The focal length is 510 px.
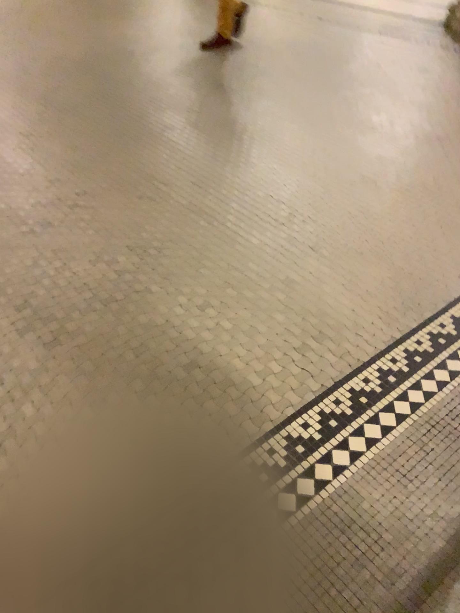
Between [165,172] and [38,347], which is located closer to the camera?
[38,347]

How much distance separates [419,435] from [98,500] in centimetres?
82

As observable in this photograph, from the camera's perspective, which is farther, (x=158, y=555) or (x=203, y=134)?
(x=203, y=134)

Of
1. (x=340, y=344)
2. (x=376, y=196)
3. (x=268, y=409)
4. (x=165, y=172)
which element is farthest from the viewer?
(x=165, y=172)

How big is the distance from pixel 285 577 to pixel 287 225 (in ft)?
4.63

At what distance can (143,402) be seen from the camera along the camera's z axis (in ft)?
4.69

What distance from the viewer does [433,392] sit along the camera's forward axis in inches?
56.6

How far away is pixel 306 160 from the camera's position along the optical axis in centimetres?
265

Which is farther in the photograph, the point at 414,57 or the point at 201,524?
the point at 414,57

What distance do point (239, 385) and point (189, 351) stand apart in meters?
0.20

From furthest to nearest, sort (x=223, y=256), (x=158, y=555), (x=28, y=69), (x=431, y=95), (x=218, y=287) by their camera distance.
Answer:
(x=28, y=69) → (x=431, y=95) → (x=223, y=256) → (x=218, y=287) → (x=158, y=555)

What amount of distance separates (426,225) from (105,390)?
4.98 feet

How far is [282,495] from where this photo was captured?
3.98 feet

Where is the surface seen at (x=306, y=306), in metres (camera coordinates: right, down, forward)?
(0.26, 0.02, 1.74)

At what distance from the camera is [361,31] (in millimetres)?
4344

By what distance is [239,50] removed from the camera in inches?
169

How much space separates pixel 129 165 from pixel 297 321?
4.64 feet

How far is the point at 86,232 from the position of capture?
211 centimetres

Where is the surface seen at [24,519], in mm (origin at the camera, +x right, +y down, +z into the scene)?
(-474, 508, 1177)

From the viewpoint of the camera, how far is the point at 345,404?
1.42 m

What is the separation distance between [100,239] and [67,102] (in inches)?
67.9

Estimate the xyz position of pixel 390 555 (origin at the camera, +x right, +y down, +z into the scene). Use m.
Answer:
(0.35, 0.55, 1.10)

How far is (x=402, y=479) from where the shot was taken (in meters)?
1.24
